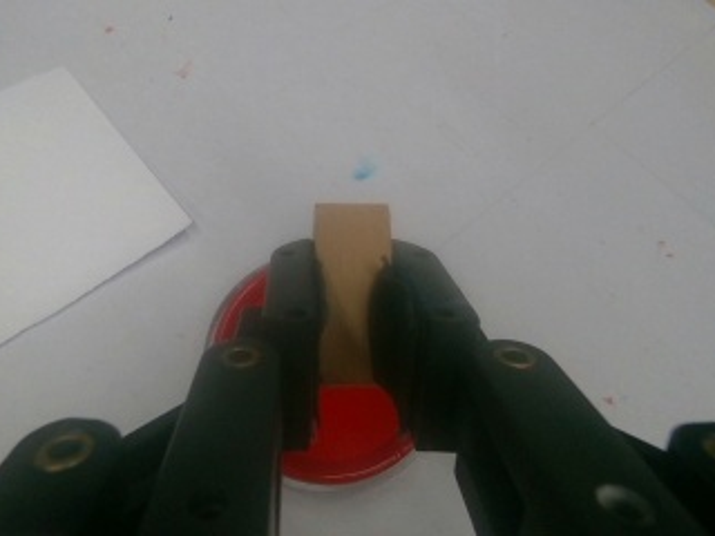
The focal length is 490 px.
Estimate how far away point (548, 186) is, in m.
0.219
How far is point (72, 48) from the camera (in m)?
0.220
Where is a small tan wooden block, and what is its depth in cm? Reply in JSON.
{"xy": [351, 226], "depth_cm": 11.2}
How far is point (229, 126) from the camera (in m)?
0.211
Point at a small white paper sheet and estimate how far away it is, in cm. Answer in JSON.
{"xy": [3, 206], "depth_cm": 18.2}
